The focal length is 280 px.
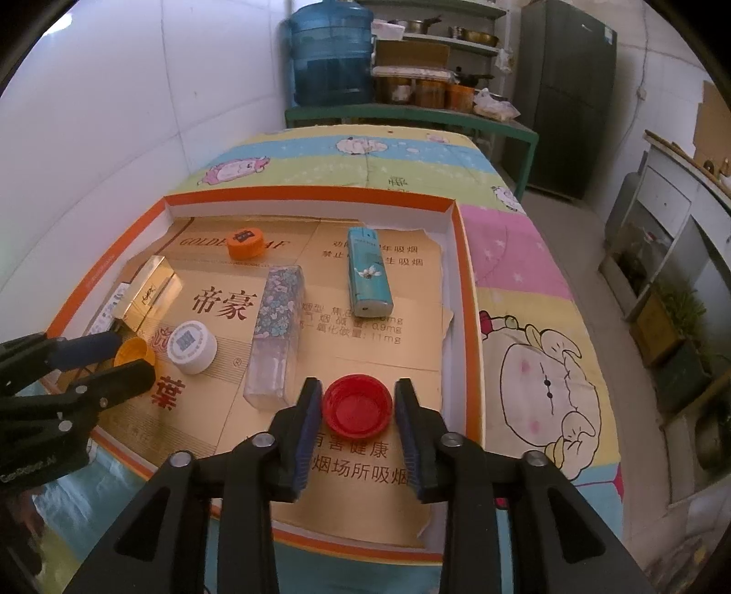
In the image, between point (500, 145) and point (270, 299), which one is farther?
point (500, 145)

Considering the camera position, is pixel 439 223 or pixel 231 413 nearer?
pixel 231 413

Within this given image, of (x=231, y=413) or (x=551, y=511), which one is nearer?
(x=551, y=511)

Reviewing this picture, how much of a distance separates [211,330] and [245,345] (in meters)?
0.028

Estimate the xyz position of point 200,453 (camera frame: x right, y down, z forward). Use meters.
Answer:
(-0.079, 0.069, 0.111)

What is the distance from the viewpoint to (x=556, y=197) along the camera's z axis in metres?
1.544

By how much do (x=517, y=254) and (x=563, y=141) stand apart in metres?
1.887

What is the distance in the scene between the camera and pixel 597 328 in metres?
0.801

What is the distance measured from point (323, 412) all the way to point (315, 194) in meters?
0.180

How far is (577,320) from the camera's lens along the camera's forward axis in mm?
166

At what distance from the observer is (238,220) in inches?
9.50

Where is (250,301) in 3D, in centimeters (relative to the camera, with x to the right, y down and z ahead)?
(-7.0, -0.7, 17.0)

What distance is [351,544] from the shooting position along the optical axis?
8.7 cm

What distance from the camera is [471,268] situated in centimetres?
14.7

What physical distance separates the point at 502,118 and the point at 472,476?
983 mm

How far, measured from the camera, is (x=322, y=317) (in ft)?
0.531

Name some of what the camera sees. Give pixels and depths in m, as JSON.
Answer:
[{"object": "cartoon-print cloth", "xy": [539, 375], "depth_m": 0.139}, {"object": "red cap", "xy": [357, 405], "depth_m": 0.121}]

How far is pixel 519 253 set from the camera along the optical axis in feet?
0.704
